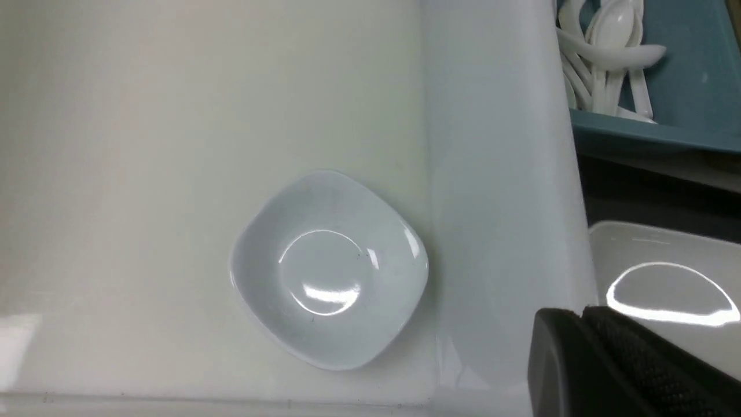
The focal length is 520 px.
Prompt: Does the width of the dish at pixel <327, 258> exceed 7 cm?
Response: yes

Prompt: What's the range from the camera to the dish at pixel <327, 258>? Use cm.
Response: 39.5

